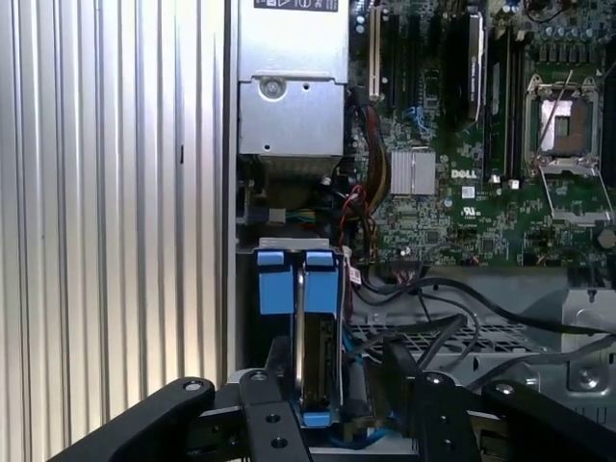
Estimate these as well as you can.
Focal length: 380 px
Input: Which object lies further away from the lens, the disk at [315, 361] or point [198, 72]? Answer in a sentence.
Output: In this photo, of the disk at [315, 361] and point [198, 72], the more distant one is point [198, 72].
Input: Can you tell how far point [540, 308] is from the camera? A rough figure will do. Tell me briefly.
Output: From the lens, point [540, 308] is about 33 centimetres away.
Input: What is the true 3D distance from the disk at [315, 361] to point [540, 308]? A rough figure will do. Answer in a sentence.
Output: Going straight from the disk at [315, 361] to point [540, 308] covers 22 centimetres.
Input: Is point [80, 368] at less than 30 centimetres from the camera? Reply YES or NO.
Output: NO
